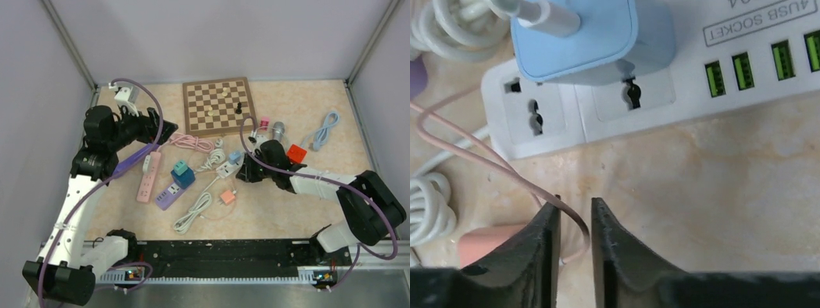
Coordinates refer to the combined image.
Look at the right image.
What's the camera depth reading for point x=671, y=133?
Looks like 16 cm.
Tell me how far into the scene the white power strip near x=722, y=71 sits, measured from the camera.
Approximately 12 cm.
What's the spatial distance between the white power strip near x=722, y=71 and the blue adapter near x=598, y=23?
5 cm
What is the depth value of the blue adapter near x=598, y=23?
10 cm, roughly.
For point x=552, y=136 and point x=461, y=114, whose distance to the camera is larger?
Point x=461, y=114 is further.
